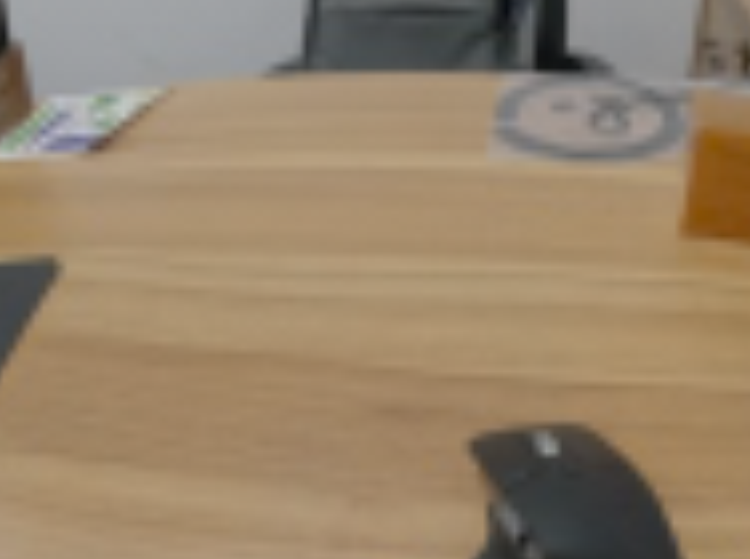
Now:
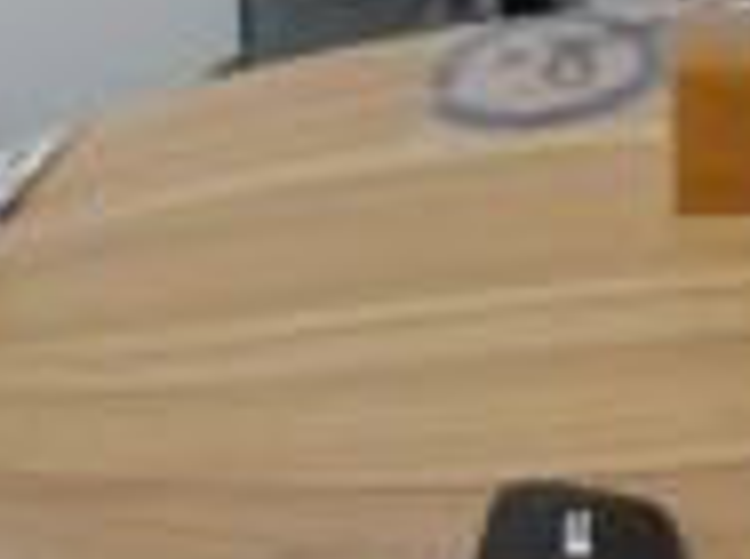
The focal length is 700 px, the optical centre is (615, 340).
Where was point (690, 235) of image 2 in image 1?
[691, 249]
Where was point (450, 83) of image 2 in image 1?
[513, 116]
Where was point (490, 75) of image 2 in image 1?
[545, 115]
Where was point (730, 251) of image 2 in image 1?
[717, 263]
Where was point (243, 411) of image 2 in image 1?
[348, 316]
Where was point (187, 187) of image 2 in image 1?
[288, 155]
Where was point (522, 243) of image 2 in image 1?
[568, 237]
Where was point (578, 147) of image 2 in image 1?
[612, 179]
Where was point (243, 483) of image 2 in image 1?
[347, 362]
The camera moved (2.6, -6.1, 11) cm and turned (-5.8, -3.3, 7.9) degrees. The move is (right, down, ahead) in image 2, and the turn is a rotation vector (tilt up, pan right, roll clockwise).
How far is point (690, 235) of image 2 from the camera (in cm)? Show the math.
Match in image 1: (691, 249)
Lens distortion: small
With the camera's turn undone = (691, 249) rotated by (5.8, 3.3, -7.9) degrees = (715, 162)
Shift in y = 162 − 235 = -73 px
Pixels from centre = 162 − 340 = -178 px
Depth = (focal length × move down − pixels from centre × move ahead) ÷ shift = (700 × (-6.1) − (-178) × 11) ÷ (-73) = (-4270 − (-1958)) ÷ (-73) = -2312 ÷ (-73) = 31.7 cm
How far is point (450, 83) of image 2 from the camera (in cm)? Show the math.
Match in image 1: (513, 116)
Lens distortion: too large to triangulate
Depth ≈ 43.1 cm
